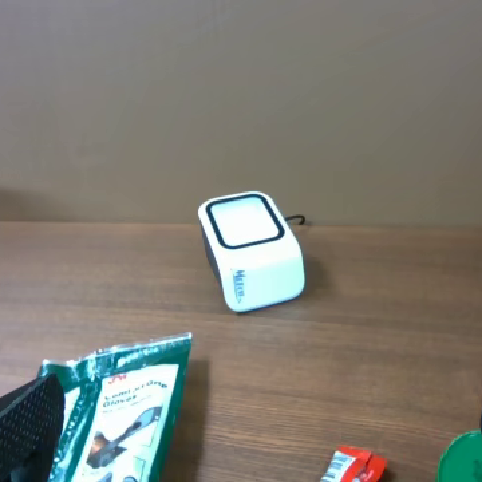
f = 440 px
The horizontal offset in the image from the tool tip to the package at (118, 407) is 113 millimetres to the left.
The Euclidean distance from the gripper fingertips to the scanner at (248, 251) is 352 millimetres.
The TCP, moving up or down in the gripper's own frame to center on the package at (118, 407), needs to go 170 millimetres down.
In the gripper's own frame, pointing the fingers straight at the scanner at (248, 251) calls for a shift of 27 millimetres to the left and 124 millimetres down.
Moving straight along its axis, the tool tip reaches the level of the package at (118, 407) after 162 millimetres.
